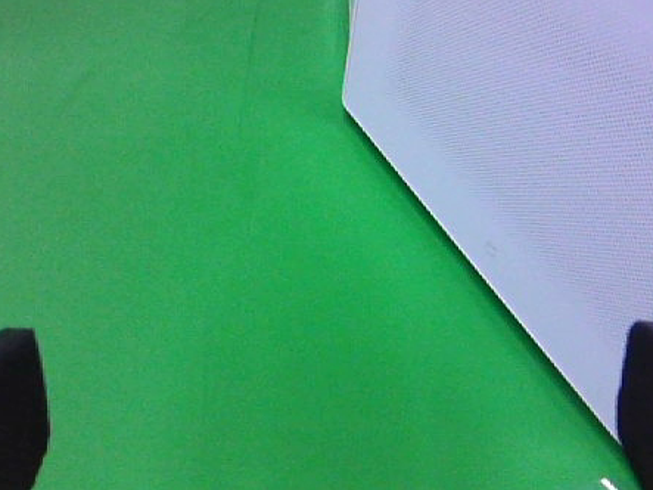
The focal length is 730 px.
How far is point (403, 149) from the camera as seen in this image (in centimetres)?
48.4

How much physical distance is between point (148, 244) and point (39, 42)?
0.772ft

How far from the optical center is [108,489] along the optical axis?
0.364 meters

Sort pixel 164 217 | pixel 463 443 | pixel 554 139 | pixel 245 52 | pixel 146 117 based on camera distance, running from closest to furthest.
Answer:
1. pixel 554 139
2. pixel 463 443
3. pixel 164 217
4. pixel 146 117
5. pixel 245 52

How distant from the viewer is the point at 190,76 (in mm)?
564

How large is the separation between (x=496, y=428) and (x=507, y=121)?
162 mm

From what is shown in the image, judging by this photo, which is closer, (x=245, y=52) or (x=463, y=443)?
(x=463, y=443)

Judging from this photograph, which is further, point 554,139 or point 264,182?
point 264,182

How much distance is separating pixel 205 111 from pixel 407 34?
0.580 ft

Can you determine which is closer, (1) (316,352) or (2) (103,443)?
(2) (103,443)

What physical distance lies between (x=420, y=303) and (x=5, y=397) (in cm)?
35.0

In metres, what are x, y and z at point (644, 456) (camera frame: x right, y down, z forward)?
(0.049, 0.033, 0.116)

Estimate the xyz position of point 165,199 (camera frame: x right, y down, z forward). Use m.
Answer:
(-0.106, -0.030, 0.482)

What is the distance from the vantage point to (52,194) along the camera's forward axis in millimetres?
480

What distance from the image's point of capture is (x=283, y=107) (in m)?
0.548

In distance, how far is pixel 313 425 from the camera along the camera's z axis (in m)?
0.390

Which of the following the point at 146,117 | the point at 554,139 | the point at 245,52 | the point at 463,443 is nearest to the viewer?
the point at 554,139

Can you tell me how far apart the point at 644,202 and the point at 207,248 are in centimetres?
25.7

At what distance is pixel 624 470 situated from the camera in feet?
1.265

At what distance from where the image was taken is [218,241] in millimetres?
463

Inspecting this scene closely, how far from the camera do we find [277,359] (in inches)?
16.25

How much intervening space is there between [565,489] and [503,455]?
0.033 m

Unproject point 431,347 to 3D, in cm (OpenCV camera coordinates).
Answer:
(6.0, 5.9, 42.4)
